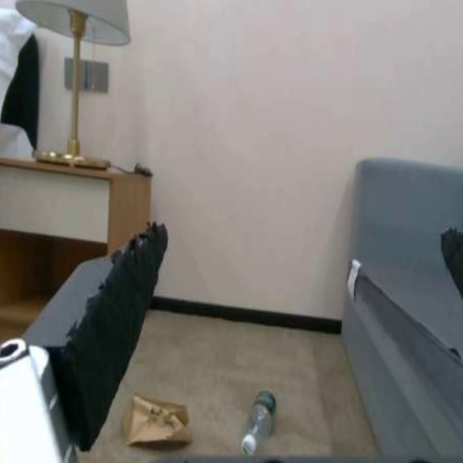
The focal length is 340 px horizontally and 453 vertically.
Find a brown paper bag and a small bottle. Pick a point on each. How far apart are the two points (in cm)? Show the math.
Brown paper bag: at (154, 421), depth ≈ 75.6 cm
Small bottle: at (258, 413), depth ≈ 83.0 cm
Difference across the image ≈ 23.1 cm
Depth difference = 83.0 - 75.6 = 7.4 cm
Distance = √(difference across the image² + depth difference²) = √(23.1² + 7.4²) = 24.3 cm
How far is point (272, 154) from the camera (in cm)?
140.3
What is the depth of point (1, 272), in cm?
106.9
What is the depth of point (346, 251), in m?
1.437
